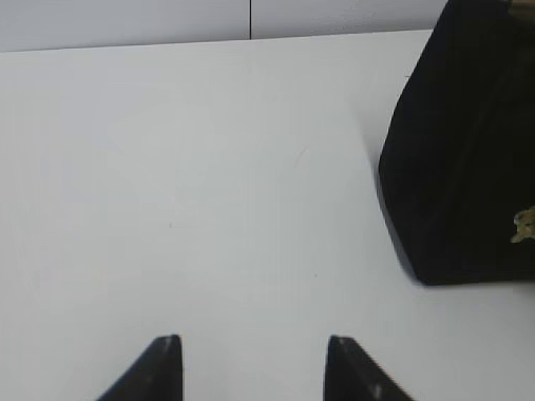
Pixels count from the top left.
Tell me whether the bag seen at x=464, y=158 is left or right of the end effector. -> right
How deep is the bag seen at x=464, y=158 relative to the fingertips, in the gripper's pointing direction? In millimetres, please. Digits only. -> 211
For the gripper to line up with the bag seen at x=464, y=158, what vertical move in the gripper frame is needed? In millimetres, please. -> up by 8
